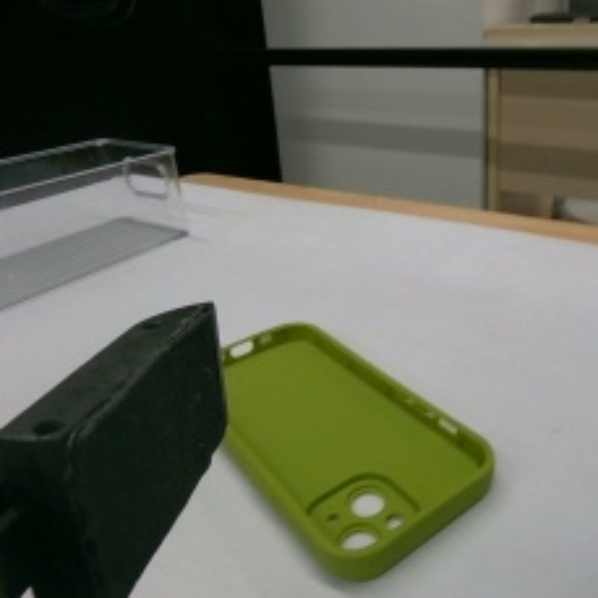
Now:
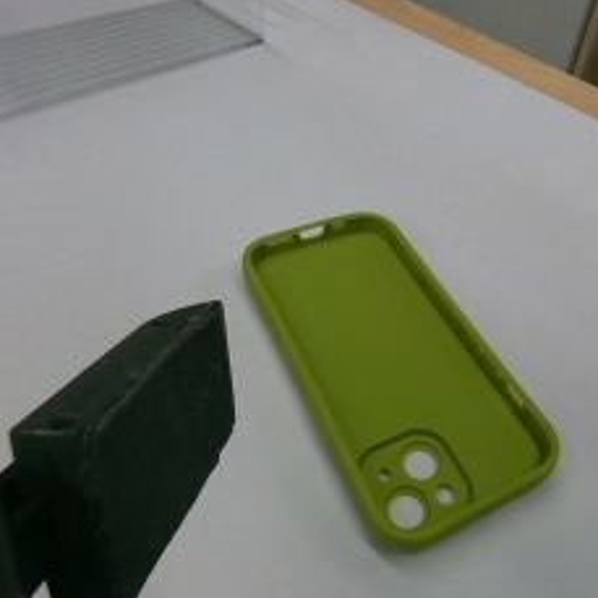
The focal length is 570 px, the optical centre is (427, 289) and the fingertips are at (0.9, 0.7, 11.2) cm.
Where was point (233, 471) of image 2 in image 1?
[184, 553]
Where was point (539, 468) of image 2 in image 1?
[477, 473]
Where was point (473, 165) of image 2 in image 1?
[386, 277]
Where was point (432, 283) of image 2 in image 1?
[359, 363]
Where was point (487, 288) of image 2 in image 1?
[410, 358]
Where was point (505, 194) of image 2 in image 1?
[417, 290]
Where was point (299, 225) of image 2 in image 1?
[229, 344]
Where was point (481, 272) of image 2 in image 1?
[404, 348]
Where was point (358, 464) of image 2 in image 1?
[307, 513]
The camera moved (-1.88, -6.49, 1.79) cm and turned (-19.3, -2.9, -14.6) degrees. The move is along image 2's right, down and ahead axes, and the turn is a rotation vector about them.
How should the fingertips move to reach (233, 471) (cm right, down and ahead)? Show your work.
Same point in image 1: (184, 553)
Lens distortion: small
Corrected for the turn = (184, 553) rotated by (19.3, 2.9, 14.6) degrees = (203, 285)
Parallax in y = 285 - 471 = -186 px
Pixels from centre = 285 - 289 = -4 px
Depth = (focal length * move down - pixels from centre * move ahead) / parallax = (570 * (-6.49) - (-4) * 1.79) / (-186) = (-3699.3 - (-7.16)) / (-186) = -3692.14 / (-186) = 19.9 cm
Right of the camera = (x - centre x) * depth / focal length = (233 - 427) * 19.9 / 570 = -6.8 cm
Down from the camera = (y - centre y) * depth / focal length = (471 - 289) * 19.9 / 570 = 6.4 cm
Offset = (right, down, depth) - fingertips = (-6.8, 6.4, 19.9) - (0.9, 0.7, 11.2) = (-7.7, 5.7, 8.7) cm
If I closed now, would that point be between the fingertips? no
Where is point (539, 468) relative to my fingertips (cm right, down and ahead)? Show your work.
Same point in image 1: (477, 473)
Lens distortion: small
Corrected for the turn = (477, 473) rotated by (19.3, 2.9, 14.6) degrees = (481, 287)
Parallax in y = 287 - 468 = -181 px
Pixels from centre = 287 - 289 = -2 px
Depth = (focal length * move down - pixels from centre * move ahead) / parallax = (570 * (-6.49) - (-2) * 1.79) / (-181) = (-3699.3 - (-3.58)) / (-181) = -3695.72 / (-181) = 20.4 cm
Right of the camera = (x - centre x) * depth / focal length = (539 - 427) * 20.4 / 570 = 4.0 cm
Down from the camera = (y - centre y) * depth / focal length = (468 - 289) * 20.4 / 570 = 6.4 cm
Offset = (right, down, depth) - fingertips = (4.0, 6.4, 20.4) - (0.9, 0.7, 11.2) = (3.1, 5.7, 9.2) cm
If I closed now, would that point be between the fingertips? no
